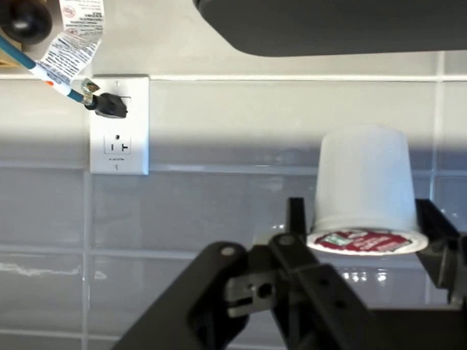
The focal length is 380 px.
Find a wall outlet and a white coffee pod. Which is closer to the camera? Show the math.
Wall outlet: pixel (119, 123), depth: about 44.1 cm
White coffee pod: pixel (365, 175), depth: about 15.4 cm
Comparison: 15.4 < 44.1
Answer: white coffee pod
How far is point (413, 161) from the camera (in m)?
0.43
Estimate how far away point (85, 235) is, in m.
0.45
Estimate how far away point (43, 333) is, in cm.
46.5
